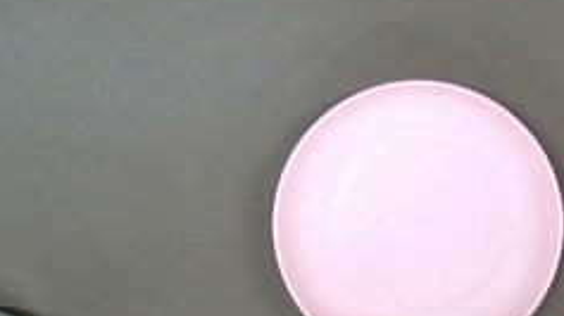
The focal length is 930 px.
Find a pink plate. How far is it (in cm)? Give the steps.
Location: (417, 222)
Edges: (274, 224), (562, 224)
Size in pixels = 562 - 274 = 288 px
True size: about 19.8 cm
Distance from the camera = focal length * true size / size in pixels = 930 * 19.8 / 288 = 63.9 cm
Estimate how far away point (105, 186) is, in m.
0.650
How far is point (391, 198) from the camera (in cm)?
64.5
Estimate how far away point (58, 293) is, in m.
0.659
